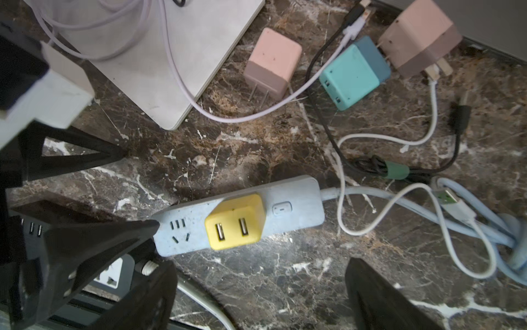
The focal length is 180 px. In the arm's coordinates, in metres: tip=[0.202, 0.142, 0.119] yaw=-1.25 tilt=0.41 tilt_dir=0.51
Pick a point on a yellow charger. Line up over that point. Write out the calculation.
Yellow charger: at (235, 222)
Where the gripper would land: (270, 215)
Offset right in the picture ≈ -0.024 m
Offset up in the picture ≈ 0.009 m, after correcting for the viewing angle (in raw pixels, the point is below the landing spot)
Picture right, in the arm's axes = (cos(yaw), sin(yaw)) = (cos(-1.25), sin(-1.25)) = (0.315, -0.949)
Picture up, in the arm's axes = (-sin(yaw), cos(yaw)) = (0.949, 0.315)
Move = offset right × picture right + offset up × picture up = -0.024 × (0.315, -0.949) + 0.009 × (0.949, 0.315) = (0.001, 0.026) m
Target = tip + move = (0.202, 0.142) + (0.001, 0.026) = (0.203, 0.168) m
Length of the move = √(0.001² + 0.026²) = 0.026 m
Lined up to begin with (within 0.02 m)? 0.026 ≥ 0.02, so no
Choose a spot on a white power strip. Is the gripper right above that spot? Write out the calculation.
White power strip: at (291, 200)
Where the gripper would land: (270, 215)
Offset right in the picture ≈ 0.020 m
Offset up in the picture ≈ 0.015 m
Picture right, in the arm's axes = (cos(yaw), sin(yaw)) = (cos(-1.25), sin(-1.25)) = (0.315, -0.949)
Picture up, in the arm's axes = (-sin(yaw), cos(yaw)) = (0.949, 0.315)
Move = offset right × picture right + offset up × picture up = 0.020 × (0.315, -0.949) + 0.015 × (0.949, 0.315) = (0.021, -0.014) m
Target = tip + move = (0.202, 0.142) + (0.021, -0.014) = (0.223, 0.128) m
Length of the move = √(0.021² + (-0.014)²) = 0.025 m
Lined up (within 0.02 m)? 0.025 ≥ 0.02, so no
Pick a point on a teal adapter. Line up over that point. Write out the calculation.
Teal adapter: at (357, 71)
Where the gripper would land: (270, 215)
Offset right in the picture ≈ 0.075 m
Offset up in the picture ≈ 0.123 m
Picture right, in the arm's axes = (cos(yaw), sin(yaw)) = (cos(-1.25), sin(-1.25)) = (0.315, -0.949)
Picture up, in the arm's axes = (-sin(yaw), cos(yaw)) = (0.949, 0.315)
Move = offset right × picture right + offset up × picture up = 0.075 × (0.315, -0.949) + 0.123 × (0.949, 0.315) = (0.140, -0.032) m
Target = tip + move = (0.202, 0.142) + (0.140, -0.032) = (0.342, 0.110) m
Length of the move = √(0.140² + (-0.032)²) = 0.144 m
Lined up to begin with (within 0.02 m)? 0.144 ≥ 0.02, so no
